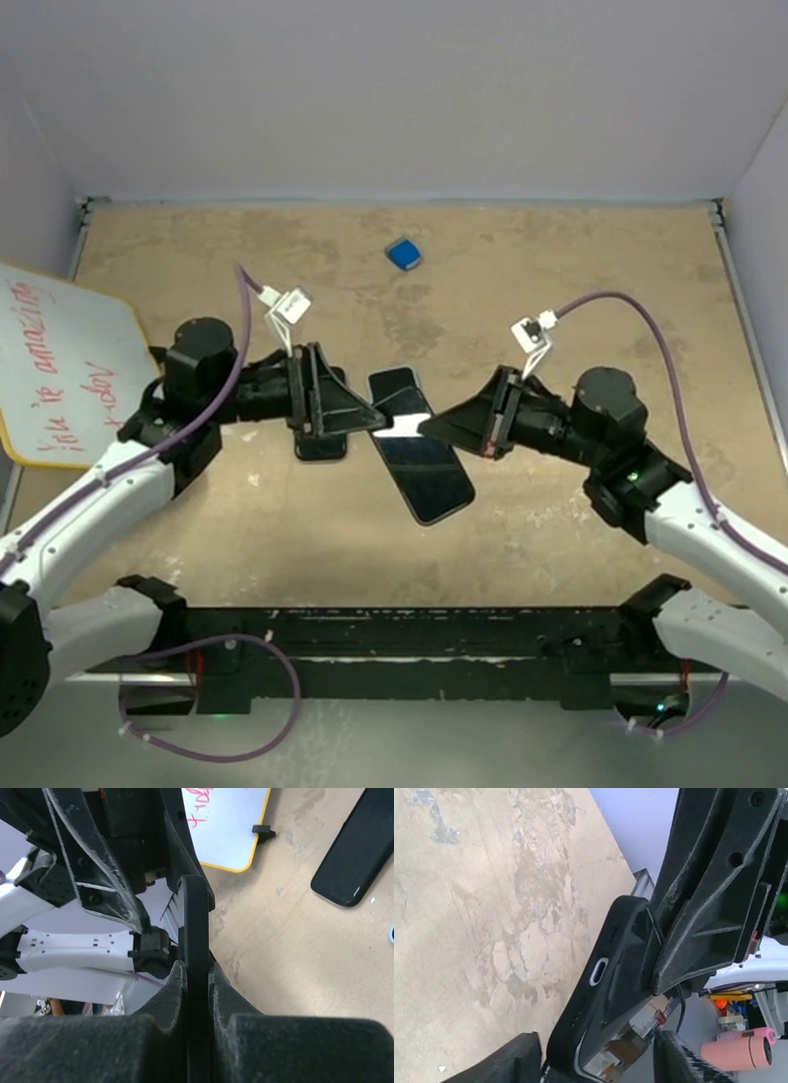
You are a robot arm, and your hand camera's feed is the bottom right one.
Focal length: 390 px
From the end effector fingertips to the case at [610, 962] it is 3 cm.
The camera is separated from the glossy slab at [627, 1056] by 19 cm.
